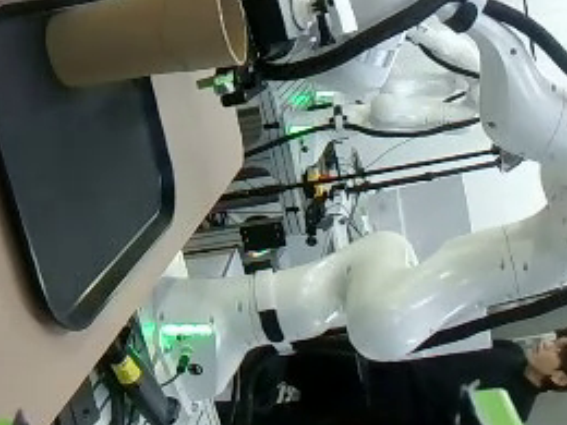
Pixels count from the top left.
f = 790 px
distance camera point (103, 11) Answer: 63.0 centimeters
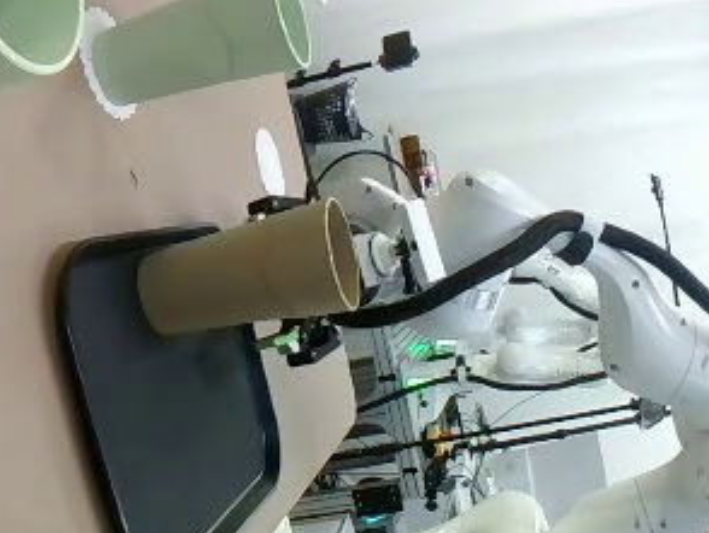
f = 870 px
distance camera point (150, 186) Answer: 78.6 centimeters
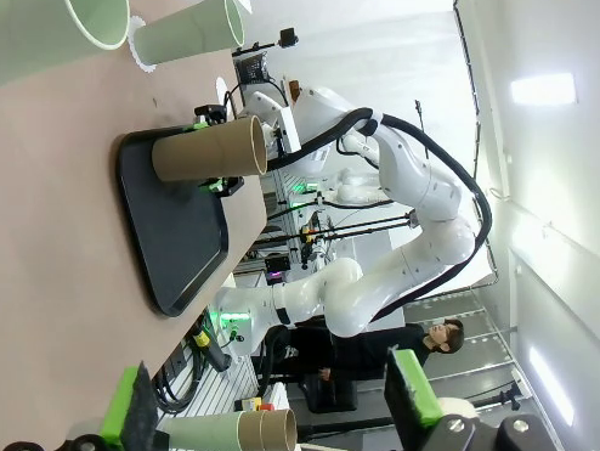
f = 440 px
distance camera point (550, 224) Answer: 331.9 centimeters
